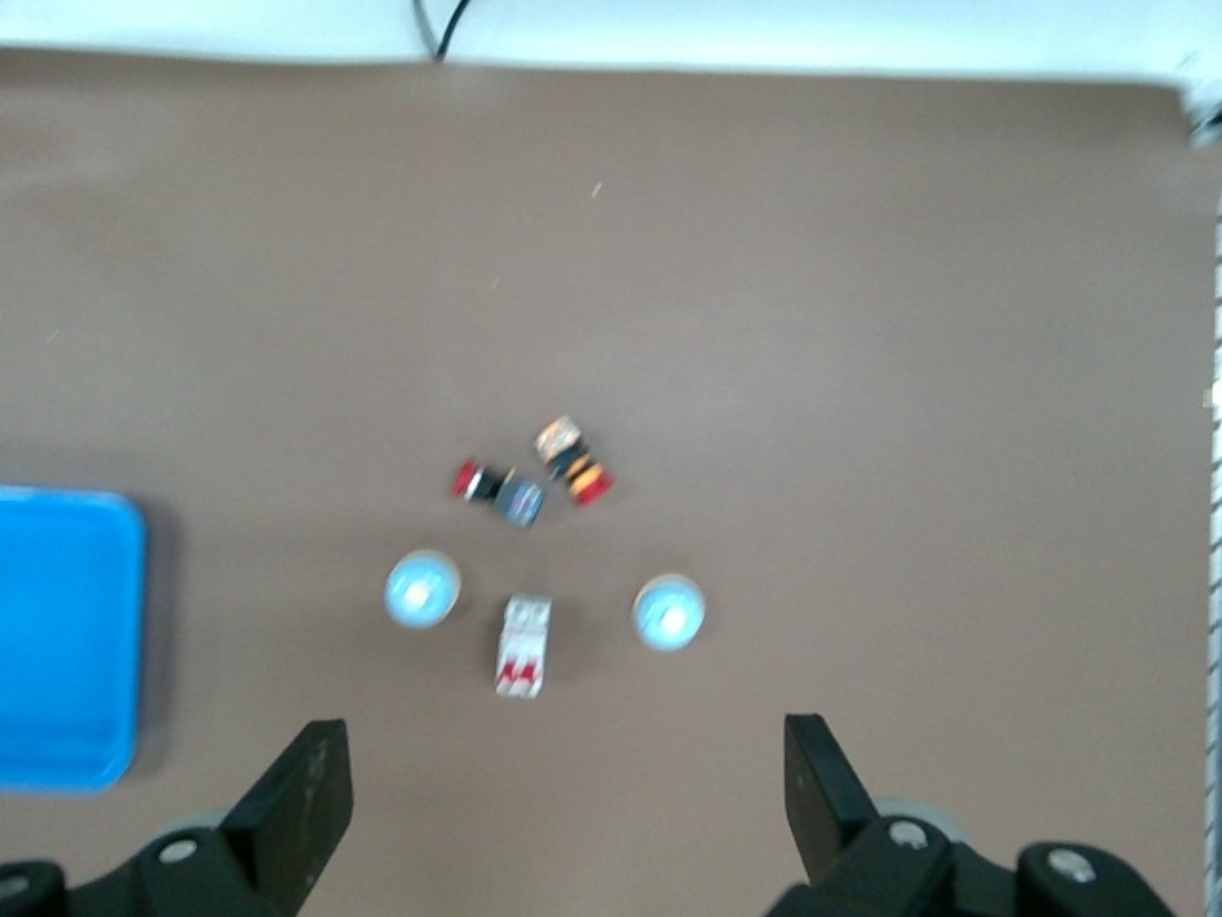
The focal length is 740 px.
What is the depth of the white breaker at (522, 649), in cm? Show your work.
True size ≈ 8.4 cm
Opposite edges: (517, 695), (528, 597)
Size in the image = √((528 − 517)² + (695 − 597)²) = 99 px
Distance = focal length × true size / size in the image = 740 × 8.4 / 99 = 62.8 cm
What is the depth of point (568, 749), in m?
0.695
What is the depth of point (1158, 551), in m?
0.710
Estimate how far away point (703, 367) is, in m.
0.692
